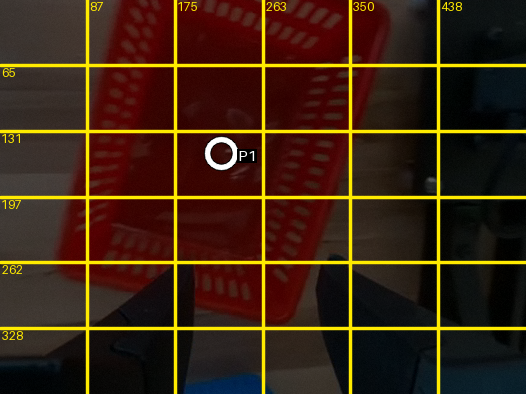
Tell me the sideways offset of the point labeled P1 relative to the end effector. 0.011 meters left.
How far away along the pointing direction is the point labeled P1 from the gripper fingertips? 0.131 meters.
